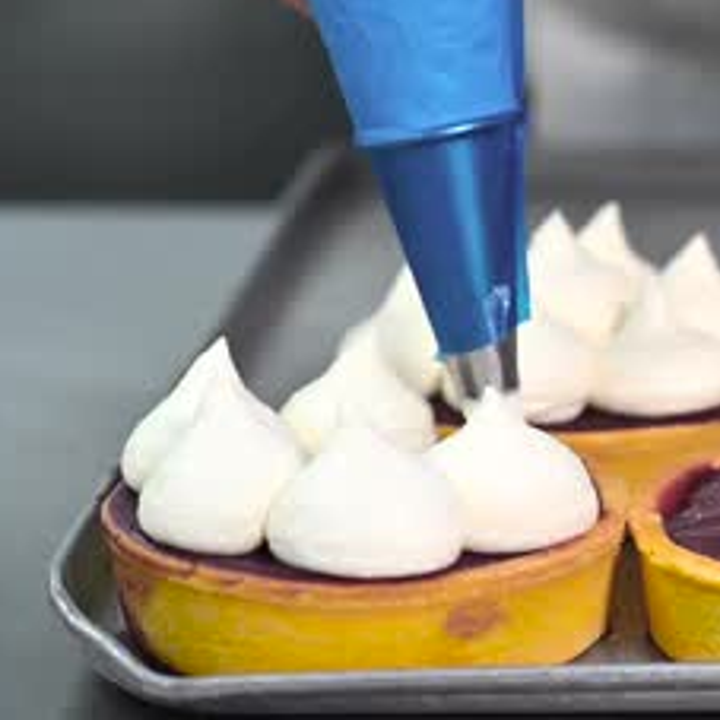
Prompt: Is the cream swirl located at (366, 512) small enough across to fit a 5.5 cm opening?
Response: Yes.

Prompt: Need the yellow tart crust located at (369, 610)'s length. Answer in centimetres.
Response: 7.3 cm.

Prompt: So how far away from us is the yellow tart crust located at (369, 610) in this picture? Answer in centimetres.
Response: 56.9 cm.

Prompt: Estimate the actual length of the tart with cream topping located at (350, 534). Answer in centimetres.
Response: 8.0 cm.

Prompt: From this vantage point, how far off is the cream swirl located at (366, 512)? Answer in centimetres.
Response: 57.6 cm.

